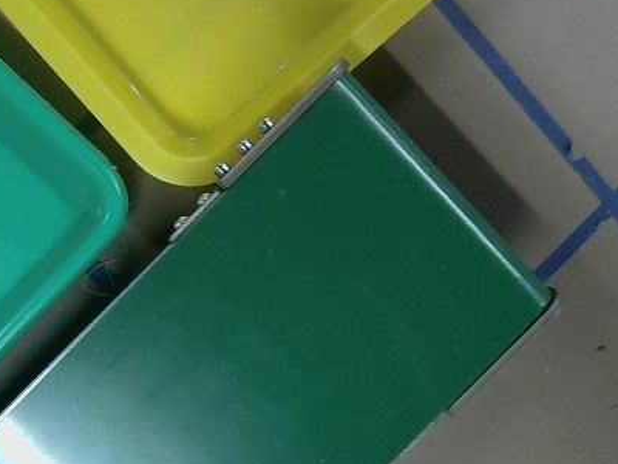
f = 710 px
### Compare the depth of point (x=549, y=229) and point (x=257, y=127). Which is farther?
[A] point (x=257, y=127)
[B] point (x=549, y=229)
[B] point (x=549, y=229)

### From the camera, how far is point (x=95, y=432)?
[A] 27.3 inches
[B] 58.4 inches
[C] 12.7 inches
[C] 12.7 inches

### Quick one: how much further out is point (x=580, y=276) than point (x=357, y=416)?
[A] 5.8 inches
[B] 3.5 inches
[B] 3.5 inches

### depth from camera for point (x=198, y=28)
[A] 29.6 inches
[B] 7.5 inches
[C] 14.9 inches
[C] 14.9 inches

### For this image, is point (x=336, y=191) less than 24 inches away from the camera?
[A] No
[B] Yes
[B] Yes

